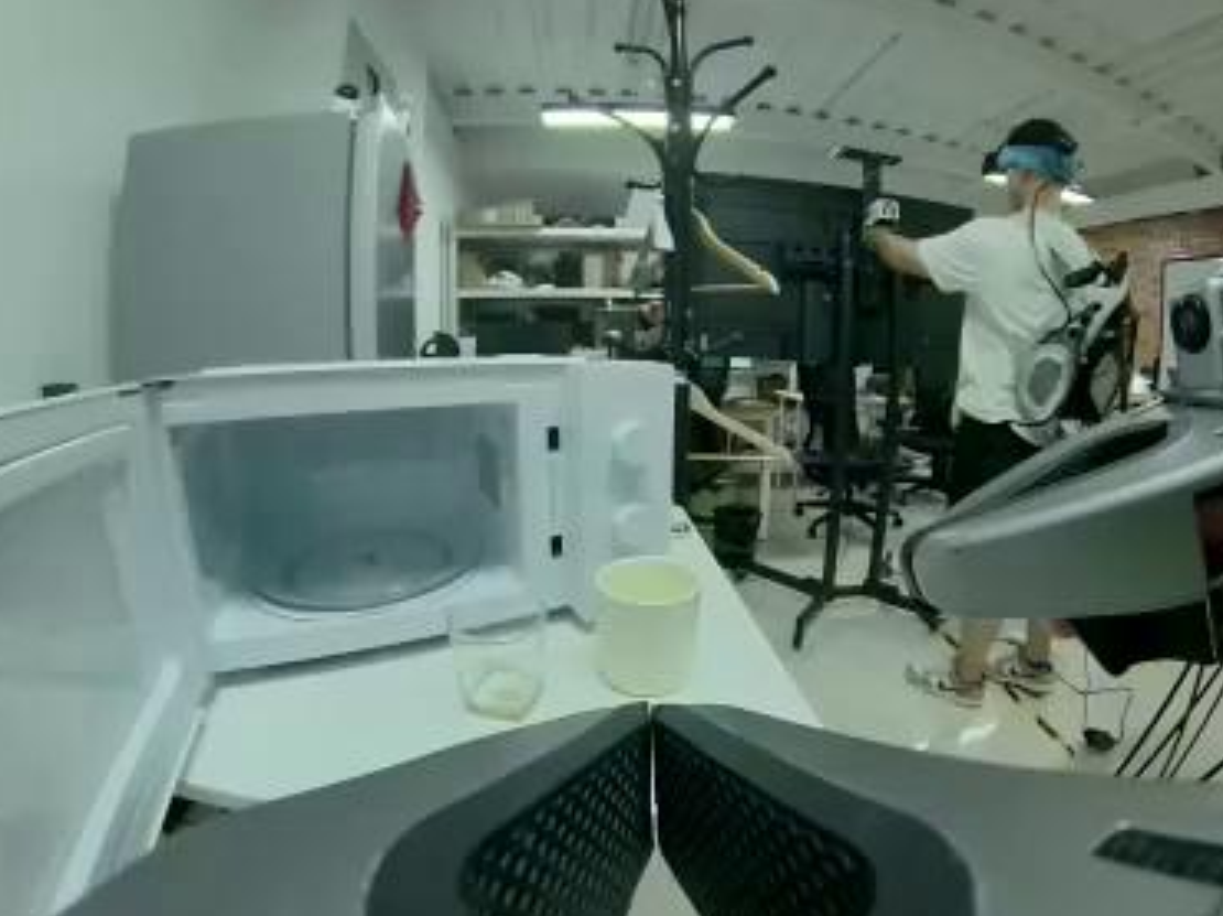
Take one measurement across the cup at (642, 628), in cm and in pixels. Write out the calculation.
Actual size ~ 7.9 cm
Edges: (596, 628), (699, 628)
Apparent size = 699 - 596 = 103 px
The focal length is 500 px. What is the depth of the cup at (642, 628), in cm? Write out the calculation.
Distance = focal length * actual size / apparent size = 500 * 7.9 / 103 = 38.3 cm
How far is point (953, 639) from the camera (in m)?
1.757
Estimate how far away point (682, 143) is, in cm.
82.6
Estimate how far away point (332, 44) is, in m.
1.121
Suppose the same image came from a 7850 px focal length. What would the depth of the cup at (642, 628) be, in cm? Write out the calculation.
Distance = focal length * actual size / apparent size = 7850 * 7.9 / 103 = 602.1 cm
